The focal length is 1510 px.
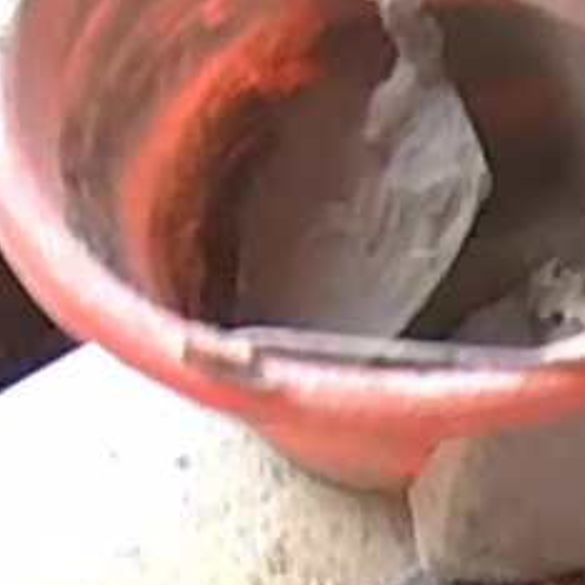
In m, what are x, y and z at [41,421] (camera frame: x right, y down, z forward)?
(-0.093, 0.047, 0.574)

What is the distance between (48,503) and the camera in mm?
558

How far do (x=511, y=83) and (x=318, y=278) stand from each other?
0.109 m

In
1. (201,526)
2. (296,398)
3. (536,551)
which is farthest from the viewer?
(201,526)

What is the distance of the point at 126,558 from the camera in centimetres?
54.0

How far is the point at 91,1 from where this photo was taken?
49.6cm

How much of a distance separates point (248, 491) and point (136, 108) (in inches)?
5.58

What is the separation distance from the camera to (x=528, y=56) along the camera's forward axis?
55.8 cm

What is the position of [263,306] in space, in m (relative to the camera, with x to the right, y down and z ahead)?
(-0.010, 0.005, 0.555)

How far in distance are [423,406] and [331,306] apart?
0.160 meters

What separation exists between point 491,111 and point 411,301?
0.322 feet

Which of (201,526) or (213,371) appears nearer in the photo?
(213,371)

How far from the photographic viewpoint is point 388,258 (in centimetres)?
53.3

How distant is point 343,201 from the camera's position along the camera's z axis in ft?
1.832

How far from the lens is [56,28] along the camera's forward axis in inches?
18.79

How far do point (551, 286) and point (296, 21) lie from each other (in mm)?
140

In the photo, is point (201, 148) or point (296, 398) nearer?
point (296, 398)

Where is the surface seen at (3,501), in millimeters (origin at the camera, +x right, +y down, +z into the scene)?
(-104, 75, 562)

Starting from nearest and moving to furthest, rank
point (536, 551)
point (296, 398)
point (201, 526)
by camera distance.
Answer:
point (296, 398) → point (536, 551) → point (201, 526)

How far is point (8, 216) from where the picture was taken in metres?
0.420

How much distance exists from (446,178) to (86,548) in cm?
18.1

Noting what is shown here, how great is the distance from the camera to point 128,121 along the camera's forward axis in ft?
1.722

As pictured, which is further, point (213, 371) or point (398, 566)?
point (398, 566)
